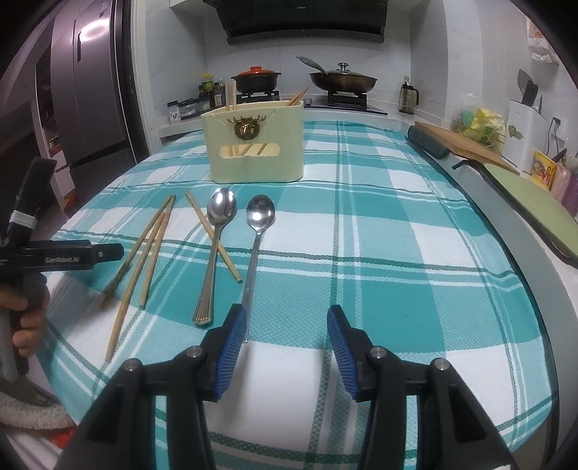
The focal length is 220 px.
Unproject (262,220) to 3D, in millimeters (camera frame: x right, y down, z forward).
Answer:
(-26, -34, 249)

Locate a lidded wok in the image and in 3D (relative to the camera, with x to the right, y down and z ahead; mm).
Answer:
[342,80], at (239, -706, 705)

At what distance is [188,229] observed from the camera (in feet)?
0.859

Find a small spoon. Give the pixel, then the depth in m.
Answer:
[257,239], 0.240 m

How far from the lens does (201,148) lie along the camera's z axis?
555 mm

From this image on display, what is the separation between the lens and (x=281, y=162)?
0.322 m

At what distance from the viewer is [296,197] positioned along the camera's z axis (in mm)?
306

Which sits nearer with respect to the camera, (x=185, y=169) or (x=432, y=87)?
(x=185, y=169)

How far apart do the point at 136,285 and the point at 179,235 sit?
84 mm

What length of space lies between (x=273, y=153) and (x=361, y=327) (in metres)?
0.275

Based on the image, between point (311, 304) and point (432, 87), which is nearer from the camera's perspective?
point (311, 304)

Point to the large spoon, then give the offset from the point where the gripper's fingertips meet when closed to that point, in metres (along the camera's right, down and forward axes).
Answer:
(216, 250), offset (-0.073, -0.037, 0.095)

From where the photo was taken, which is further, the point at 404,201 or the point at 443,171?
the point at 443,171

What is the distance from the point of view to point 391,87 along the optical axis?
0.922 metres

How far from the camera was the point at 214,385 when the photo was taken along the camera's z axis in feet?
0.199

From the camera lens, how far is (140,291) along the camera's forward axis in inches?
7.35

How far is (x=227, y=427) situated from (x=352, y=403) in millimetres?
80

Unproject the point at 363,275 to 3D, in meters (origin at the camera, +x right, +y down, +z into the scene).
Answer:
(0.071, 0.023, 0.194)

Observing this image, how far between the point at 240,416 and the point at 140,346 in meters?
0.100

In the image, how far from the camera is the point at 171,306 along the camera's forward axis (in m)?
0.176

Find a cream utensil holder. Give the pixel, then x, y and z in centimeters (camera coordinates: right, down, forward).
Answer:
(255, 143), at (-4.5, -15.9, 30.2)

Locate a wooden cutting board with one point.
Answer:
[466,145]

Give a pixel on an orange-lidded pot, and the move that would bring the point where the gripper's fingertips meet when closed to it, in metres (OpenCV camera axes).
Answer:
(255, 77), offset (-0.136, -0.827, 0.653)
